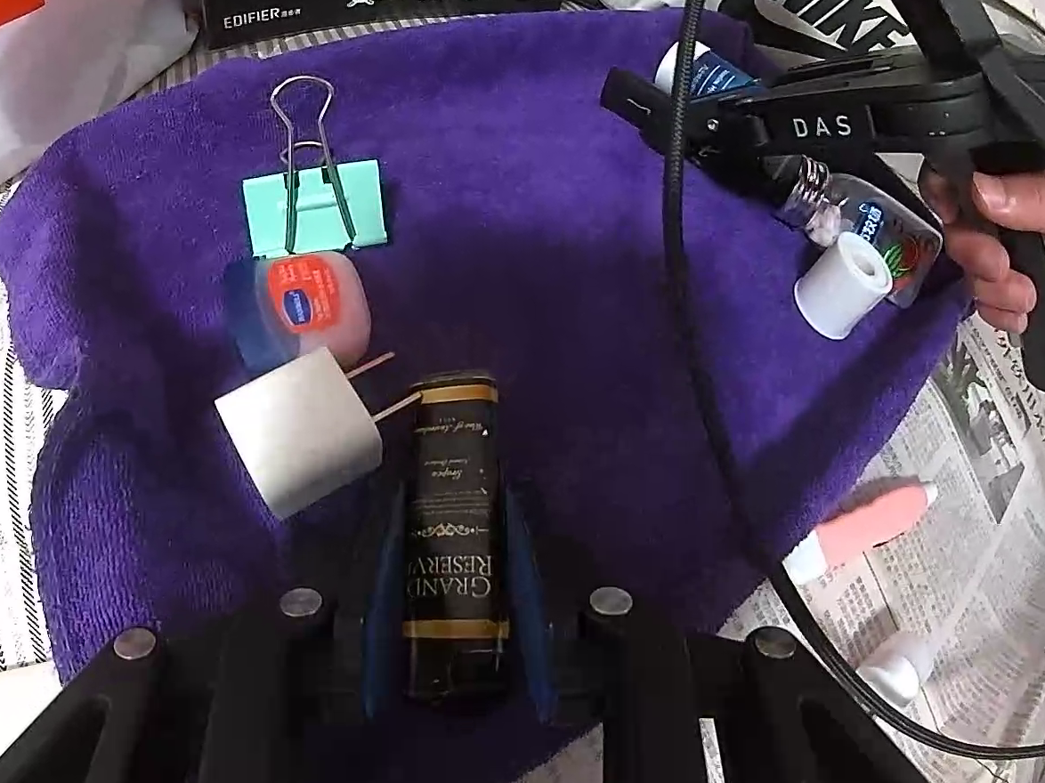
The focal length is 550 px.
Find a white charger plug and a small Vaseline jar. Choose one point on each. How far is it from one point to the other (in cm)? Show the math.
White charger plug: pixel (301, 431), depth: about 10.7 cm
Small Vaseline jar: pixel (305, 302), depth: about 12.9 cm
Gap across the image: about 2.9 cm
Depth gap = 12.9 - 10.7 = 2.2 cm
Straight-line distance = sqrt(gap across the image^2 + depth gap^2) = sqrt(2.9^2 + 2.2^2) = 3.6 cm
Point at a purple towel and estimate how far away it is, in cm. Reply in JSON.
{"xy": [549, 239], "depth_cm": 17.6}
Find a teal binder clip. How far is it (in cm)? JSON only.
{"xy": [318, 200], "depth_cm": 15.2}
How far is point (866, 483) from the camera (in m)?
0.149
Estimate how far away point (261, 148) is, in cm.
17.2
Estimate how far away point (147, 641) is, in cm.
6.4
